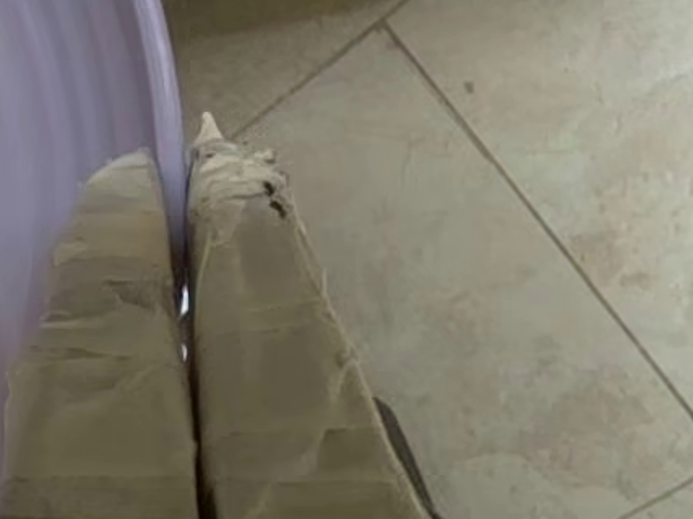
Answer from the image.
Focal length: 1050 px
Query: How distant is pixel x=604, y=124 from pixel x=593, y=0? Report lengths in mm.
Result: 74 millimetres or so.
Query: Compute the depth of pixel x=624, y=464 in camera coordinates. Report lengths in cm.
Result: I'd say 68.4 centimetres.
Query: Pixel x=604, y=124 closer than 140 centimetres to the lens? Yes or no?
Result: Yes.
